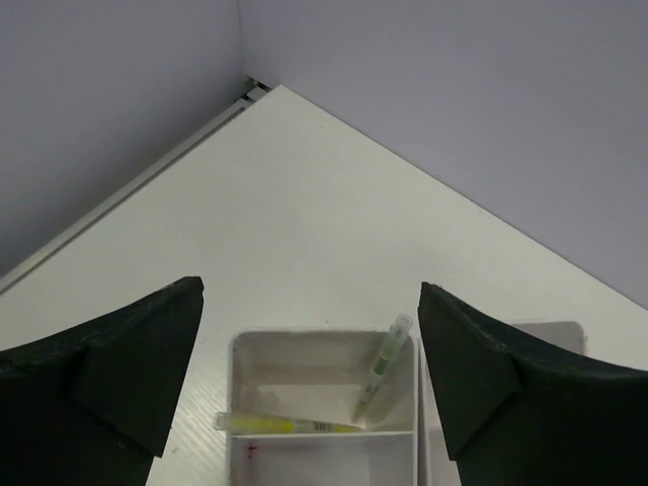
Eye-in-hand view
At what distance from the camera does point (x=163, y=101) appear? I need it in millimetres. 420 mm
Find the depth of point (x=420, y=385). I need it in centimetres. 20.5 cm
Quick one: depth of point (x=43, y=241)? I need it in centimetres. 38.4 cm
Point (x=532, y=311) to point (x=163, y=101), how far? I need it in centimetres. 42.7 cm
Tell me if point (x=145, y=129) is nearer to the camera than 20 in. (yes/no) yes
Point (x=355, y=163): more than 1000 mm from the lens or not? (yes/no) no
